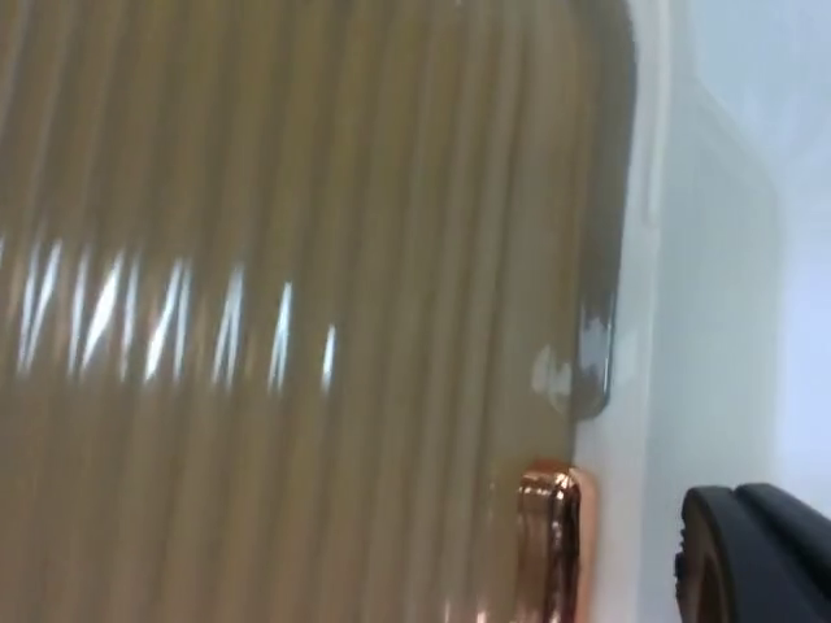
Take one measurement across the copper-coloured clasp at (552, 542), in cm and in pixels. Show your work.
Real size: about 1.3 cm
Opposite edges: (517, 541), (579, 544)
Apparent size = sqrt((579 - 517)^2 + (544 - 541)^2) = 62 px
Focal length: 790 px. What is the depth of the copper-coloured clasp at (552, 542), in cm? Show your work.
Depth = focal length * real size / apparent size = 790 * 1.3 / 62 = 16.6 cm
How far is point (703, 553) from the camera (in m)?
0.122
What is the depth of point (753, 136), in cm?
27.8
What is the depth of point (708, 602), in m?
0.111
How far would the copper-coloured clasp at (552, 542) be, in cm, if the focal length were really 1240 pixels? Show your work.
Depth = focal length * real size / apparent size = 1240 * 1.3 / 62 = 26.0 cm
